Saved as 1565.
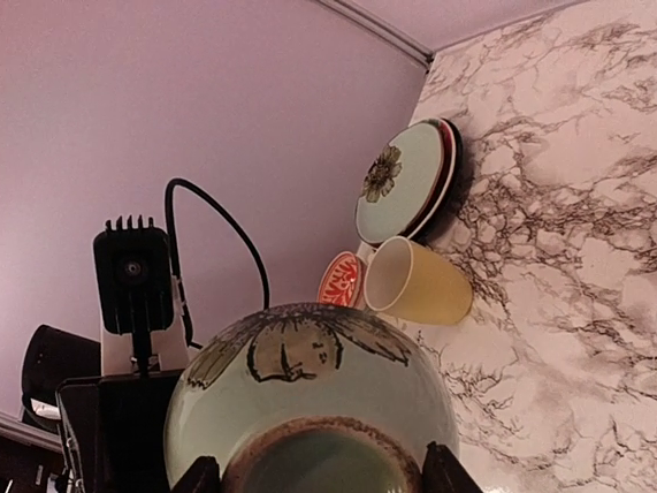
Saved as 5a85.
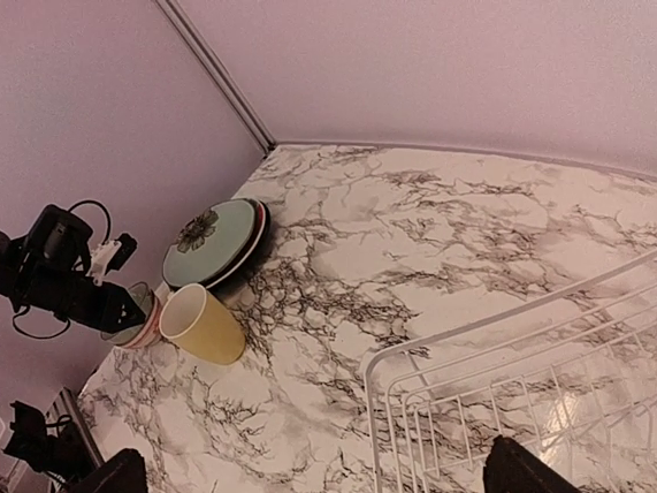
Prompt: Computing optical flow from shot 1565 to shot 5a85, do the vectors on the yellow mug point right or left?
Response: left

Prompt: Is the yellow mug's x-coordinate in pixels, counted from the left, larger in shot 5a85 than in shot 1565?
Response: no

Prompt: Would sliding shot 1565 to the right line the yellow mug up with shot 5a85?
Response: no

